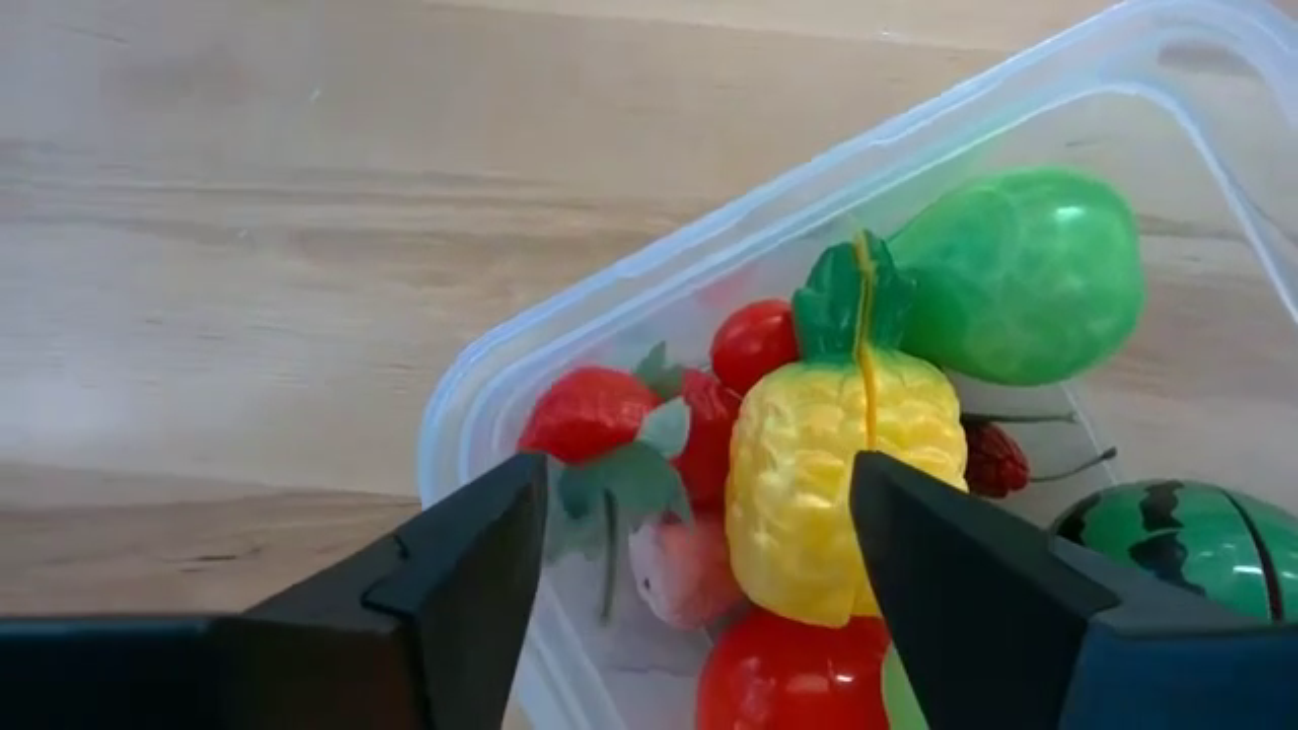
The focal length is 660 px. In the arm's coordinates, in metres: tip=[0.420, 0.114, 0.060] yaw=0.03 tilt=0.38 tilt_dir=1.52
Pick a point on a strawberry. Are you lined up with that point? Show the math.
Strawberry: pixel (591, 412)
Spot straight below the gripper: (697, 463)
Gap right in the image ≈ -0.023 m
Gap up in the image ≈ 0.011 m
Image right, in the arm's axes = (cos(yaw), sin(yaw)) = (cos(0.03), sin(0.03)) = (1.000, 0.030)
Image up, in the arm's axes = (-sin(yaw), cos(yaw)) = (-0.030, 1.000)
Move = gap right · image right + gap up · image up = -0.023 · (1.000, 0.030) + 0.011 · (-0.030, 1.000) = (-0.023, 0.010) m
Goal = tip + move = (0.420, 0.114) + (-0.023, 0.010) = (0.397, 0.124) m
Length of the move = √((-0.023)² + 0.010²) = 0.025 m
Lined up (within 0.02 m)? 0.025 ≥ 0.02, so no
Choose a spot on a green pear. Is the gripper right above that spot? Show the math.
Green pear: pixel (1025, 274)
Spot straight below the gripper: (697, 463)
Gap right in the image ≈ 0.065 m
Gap up in the image ≈ 0.038 m
Image right, in the arm's axes = (cos(yaw), sin(yaw)) = (cos(0.03), sin(0.03)) = (1.000, 0.030)
Image up, in the arm's axes = (-sin(yaw), cos(yaw)) = (-0.030, 1.000)
Move = gap right · image right + gap up · image up = 0.065 · (1.000, 0.030) + 0.038 · (-0.030, 1.000) = (0.064, 0.040) m
Goal = tip + move = (0.420, 0.114) + (0.064, 0.040) = (0.484, 0.154) m
Length of the move = √(0.064² + 0.040²) = 0.075 m
Lined up (within 0.02 m)? 0.075 ≥ 0.02, so no
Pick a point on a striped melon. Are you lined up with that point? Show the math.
Striped melon: pixel (1177, 536)
Spot straight below the gripper: (697, 463)
Gap right in the image ≈ 0.097 m
Gap up in the image ≈ -0.014 m
Image right, in the arm's axes = (cos(yaw), sin(yaw)) = (cos(0.03), sin(0.03)) = (1.000, 0.030)
Image up, in the arm's axes = (-sin(yaw), cos(yaw)) = (-0.030, 1.000)
Move = gap right · image right + gap up · image up = 0.097 · (1.000, 0.030) + (-0.014) · (-0.030, 1.000) = (0.097, -0.011) m
Goal = tip + move = (0.420, 0.114) + (0.097, -0.011) = (0.517, 0.103) m
Length of the move = √(0.097² + (-0.011)²) = 0.098 m
Lined up (within 0.02 m)? 0.098 ≥ 0.02, so no
